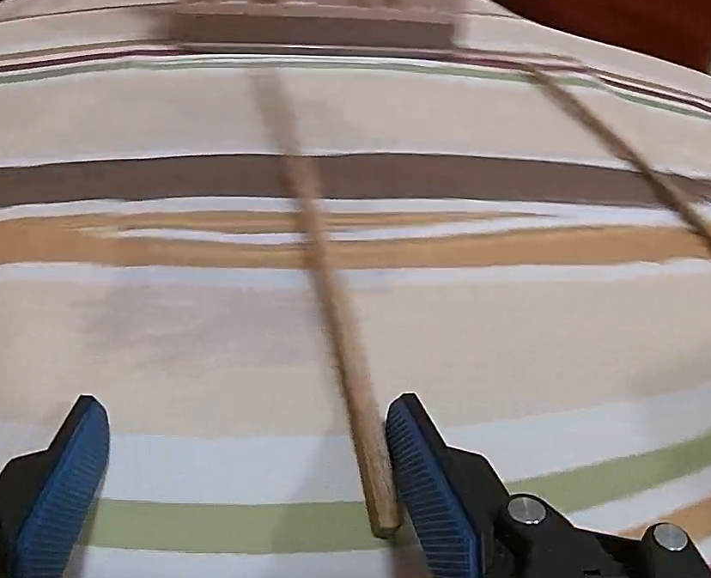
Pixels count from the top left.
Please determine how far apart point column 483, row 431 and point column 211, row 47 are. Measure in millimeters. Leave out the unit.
262

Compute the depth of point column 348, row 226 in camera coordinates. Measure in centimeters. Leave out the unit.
18.5

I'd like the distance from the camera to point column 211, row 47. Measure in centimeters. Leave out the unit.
28.4

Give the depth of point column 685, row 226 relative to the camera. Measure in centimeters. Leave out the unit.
22.3

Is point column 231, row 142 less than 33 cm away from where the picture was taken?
yes

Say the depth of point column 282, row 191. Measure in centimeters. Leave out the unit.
19.4

